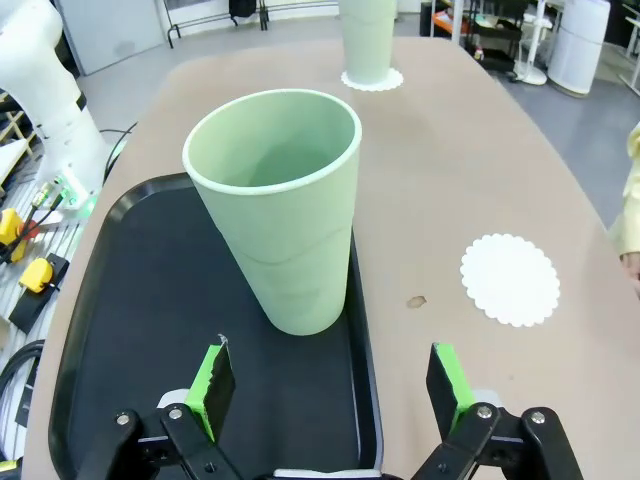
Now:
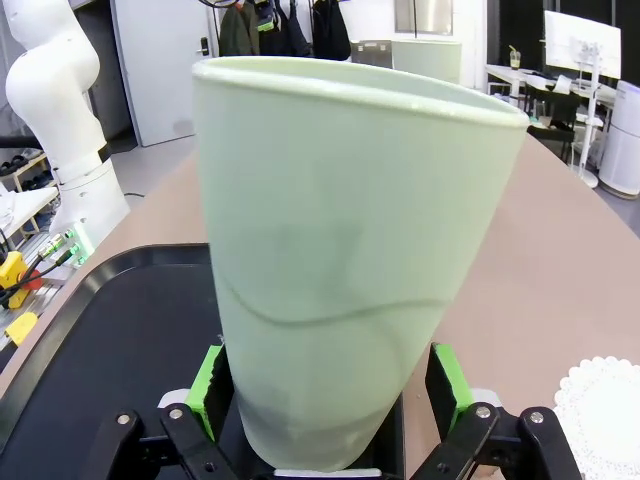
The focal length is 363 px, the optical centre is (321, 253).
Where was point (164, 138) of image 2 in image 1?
[106, 63]
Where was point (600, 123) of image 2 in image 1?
[549, 25]
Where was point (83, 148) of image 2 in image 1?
[62, 102]
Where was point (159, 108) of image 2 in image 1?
[98, 35]
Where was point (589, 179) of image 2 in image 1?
[537, 76]
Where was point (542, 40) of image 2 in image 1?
out of view
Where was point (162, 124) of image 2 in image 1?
[103, 51]
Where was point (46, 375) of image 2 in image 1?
[99, 296]
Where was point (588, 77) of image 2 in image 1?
out of view
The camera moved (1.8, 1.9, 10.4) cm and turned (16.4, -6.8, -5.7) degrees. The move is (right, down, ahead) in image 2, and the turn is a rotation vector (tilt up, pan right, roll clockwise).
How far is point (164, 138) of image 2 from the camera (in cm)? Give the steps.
Same point in image 1: (106, 63)
Lens distortion: too large to triangulate
Estimated depth ≈ 380.9 cm
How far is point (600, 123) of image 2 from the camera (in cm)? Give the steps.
Same point in image 1: (549, 25)
Lens distortion: too large to triangulate
Estimated depth ≈ 189.6 cm
